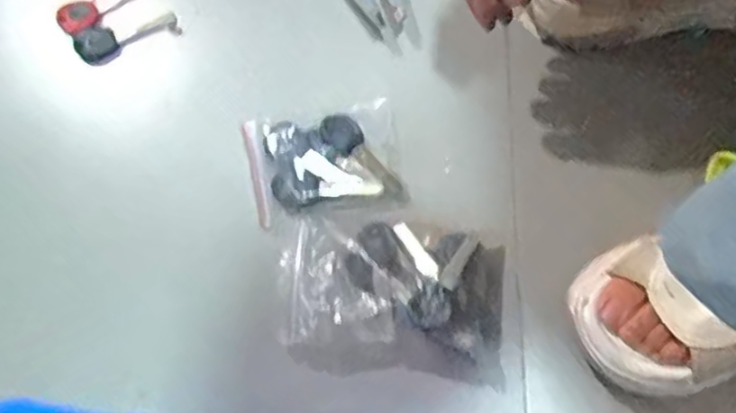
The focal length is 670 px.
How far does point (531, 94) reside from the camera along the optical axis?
505mm

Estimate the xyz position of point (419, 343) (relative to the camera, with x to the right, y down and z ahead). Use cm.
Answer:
(3.4, 8.9, 44.4)

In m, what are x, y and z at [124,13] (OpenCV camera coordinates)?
(-0.192, -0.154, 0.544)

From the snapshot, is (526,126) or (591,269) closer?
(591,269)

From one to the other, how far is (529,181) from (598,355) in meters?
0.133

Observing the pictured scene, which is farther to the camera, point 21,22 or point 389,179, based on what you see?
point 21,22

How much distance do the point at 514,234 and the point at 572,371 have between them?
9.9 cm

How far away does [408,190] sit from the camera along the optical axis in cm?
48.6

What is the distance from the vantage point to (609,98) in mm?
502

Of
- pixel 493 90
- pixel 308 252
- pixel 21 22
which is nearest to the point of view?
pixel 308 252

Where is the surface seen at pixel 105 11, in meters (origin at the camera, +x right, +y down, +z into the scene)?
(-0.203, -0.153, 0.534)

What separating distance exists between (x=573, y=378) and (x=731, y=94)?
0.829ft

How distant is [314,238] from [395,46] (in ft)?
0.557

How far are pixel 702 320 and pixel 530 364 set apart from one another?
0.112 meters

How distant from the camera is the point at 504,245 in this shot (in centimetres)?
47.1

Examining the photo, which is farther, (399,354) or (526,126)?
(526,126)

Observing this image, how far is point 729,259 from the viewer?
0.252 meters

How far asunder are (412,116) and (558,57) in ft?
0.406

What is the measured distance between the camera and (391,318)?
441 millimetres

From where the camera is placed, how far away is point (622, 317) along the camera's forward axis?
1.349 feet

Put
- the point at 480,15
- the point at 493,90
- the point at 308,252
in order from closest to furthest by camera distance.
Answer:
the point at 480,15, the point at 308,252, the point at 493,90

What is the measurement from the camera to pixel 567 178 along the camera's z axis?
487mm

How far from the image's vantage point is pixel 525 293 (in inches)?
18.04
